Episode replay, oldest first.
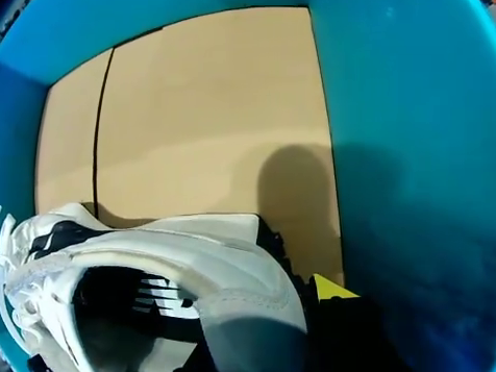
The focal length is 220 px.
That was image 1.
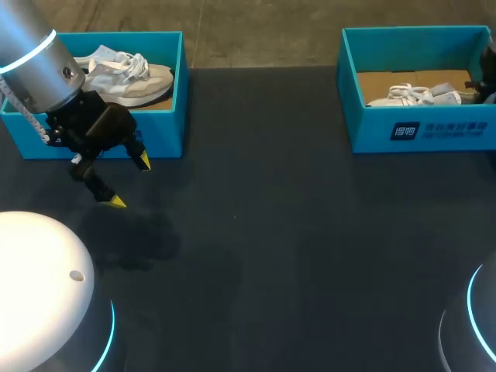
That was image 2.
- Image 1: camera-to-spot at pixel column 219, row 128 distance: 159 millimeters
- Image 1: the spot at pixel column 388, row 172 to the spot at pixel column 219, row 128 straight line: 120 millimeters
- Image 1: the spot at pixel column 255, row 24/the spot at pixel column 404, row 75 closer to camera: the spot at pixel column 404, row 75
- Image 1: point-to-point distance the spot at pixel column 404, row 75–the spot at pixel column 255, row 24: 158 millimeters
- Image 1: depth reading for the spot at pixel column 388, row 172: 78 millimeters
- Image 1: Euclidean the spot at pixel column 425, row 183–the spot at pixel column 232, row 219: 114 millimeters
